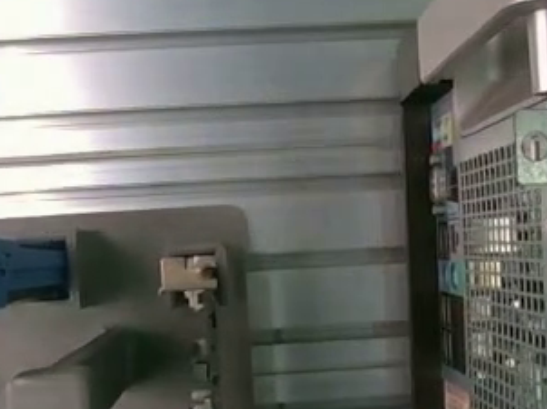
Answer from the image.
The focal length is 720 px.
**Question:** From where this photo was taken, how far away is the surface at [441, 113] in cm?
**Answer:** Looks like 35.4 cm.

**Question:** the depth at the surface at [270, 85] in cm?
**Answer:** Maybe 38.3 cm.

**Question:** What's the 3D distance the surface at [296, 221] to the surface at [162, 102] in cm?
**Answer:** I get 9.4 cm.

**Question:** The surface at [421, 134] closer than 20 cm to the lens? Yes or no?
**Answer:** No.

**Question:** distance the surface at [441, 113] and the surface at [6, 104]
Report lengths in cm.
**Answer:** About 22.3 cm.

